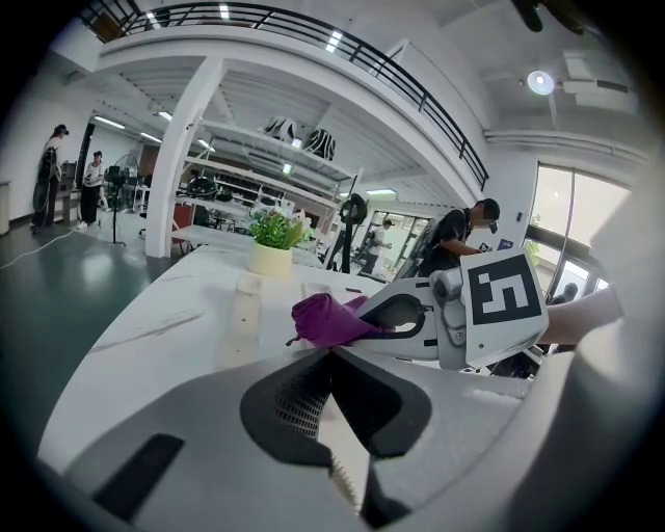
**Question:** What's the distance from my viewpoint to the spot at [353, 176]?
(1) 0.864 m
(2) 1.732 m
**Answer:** 2

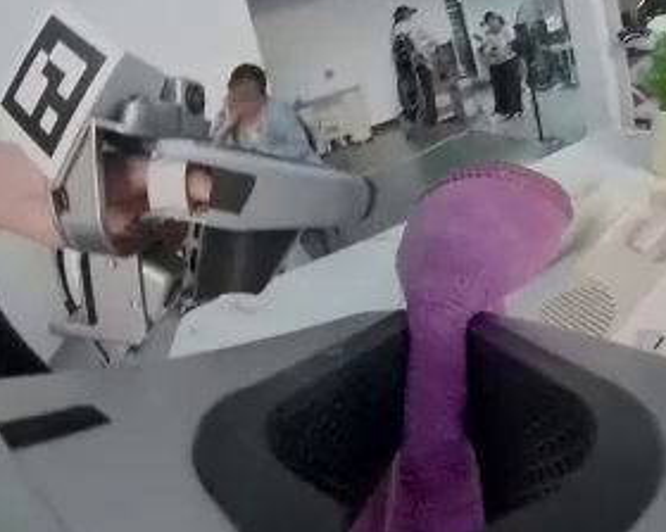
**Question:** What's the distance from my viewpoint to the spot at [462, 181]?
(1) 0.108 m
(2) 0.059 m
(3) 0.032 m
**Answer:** 1

